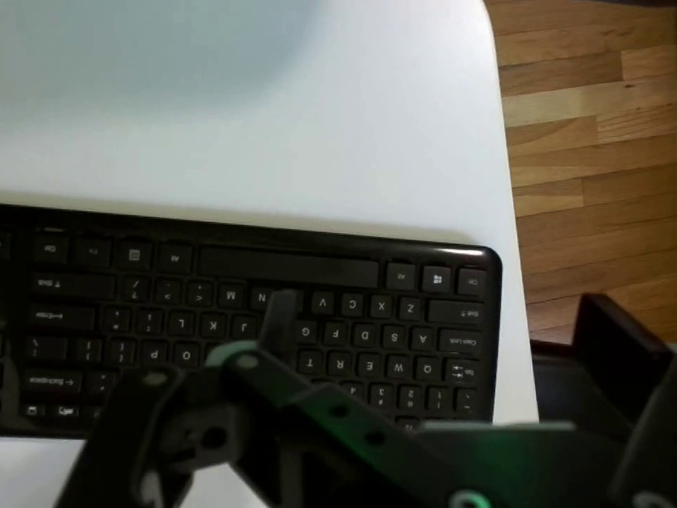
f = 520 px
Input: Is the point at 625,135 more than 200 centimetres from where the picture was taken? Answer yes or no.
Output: no
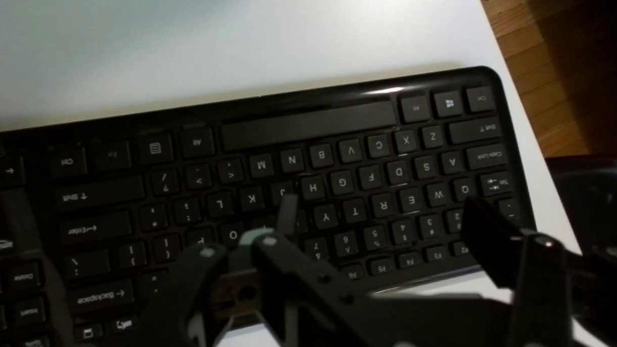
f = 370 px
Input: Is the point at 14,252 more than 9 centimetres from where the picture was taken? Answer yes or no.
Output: yes
